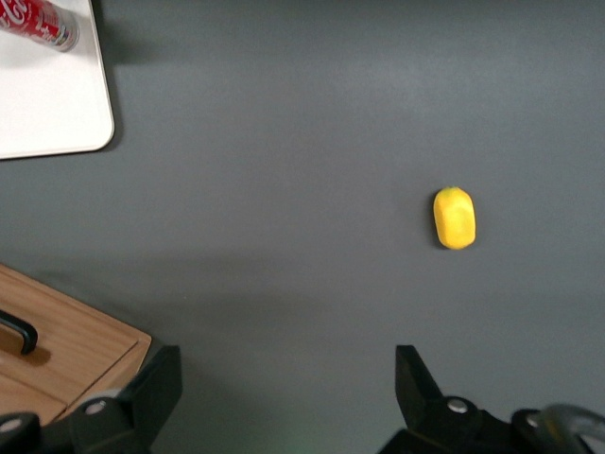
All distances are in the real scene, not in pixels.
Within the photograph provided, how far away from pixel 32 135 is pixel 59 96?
0.069 m

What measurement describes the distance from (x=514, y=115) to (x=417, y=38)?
161 mm

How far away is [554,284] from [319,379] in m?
0.367

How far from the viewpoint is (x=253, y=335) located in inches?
21.56

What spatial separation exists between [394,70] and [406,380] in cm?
43.3

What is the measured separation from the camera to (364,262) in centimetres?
51.6

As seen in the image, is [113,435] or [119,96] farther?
[119,96]

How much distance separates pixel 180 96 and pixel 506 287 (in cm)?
52.2

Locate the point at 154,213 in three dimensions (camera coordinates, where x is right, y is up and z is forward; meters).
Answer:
(-0.217, 0.020, 0.516)

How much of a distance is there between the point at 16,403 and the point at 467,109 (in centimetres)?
60.9

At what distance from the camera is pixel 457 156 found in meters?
0.481

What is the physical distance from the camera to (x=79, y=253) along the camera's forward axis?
534 mm

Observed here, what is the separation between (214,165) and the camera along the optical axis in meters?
0.498

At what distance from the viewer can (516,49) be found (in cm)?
45.1

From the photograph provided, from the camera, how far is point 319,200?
1.645 feet

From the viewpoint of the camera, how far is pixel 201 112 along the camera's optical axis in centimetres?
48.5

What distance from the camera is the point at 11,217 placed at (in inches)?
20.76

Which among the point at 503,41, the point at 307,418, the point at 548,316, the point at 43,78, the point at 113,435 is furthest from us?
the point at 307,418

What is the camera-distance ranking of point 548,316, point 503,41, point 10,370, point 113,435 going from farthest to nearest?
point 548,316, point 503,41, point 10,370, point 113,435

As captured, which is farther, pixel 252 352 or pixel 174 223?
pixel 252 352

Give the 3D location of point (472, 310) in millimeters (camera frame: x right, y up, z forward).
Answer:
(238, -121, 524)

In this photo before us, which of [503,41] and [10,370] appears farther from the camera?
[503,41]

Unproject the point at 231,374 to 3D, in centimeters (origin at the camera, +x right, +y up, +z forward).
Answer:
(-11.8, -22.8, 56.3)
